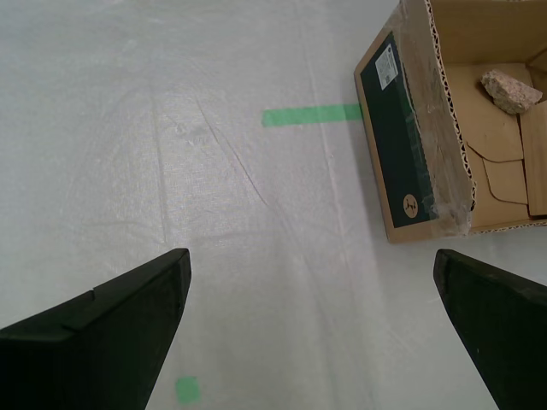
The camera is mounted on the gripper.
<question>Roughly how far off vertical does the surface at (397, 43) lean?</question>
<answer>18 degrees</answer>
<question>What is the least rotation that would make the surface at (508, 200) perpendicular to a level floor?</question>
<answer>81 degrees</answer>
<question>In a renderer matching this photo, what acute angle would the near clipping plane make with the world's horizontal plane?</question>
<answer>15 degrees</answer>
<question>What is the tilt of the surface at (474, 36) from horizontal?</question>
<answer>90 degrees</answer>
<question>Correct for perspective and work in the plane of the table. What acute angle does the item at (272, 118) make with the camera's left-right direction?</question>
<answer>10 degrees</answer>
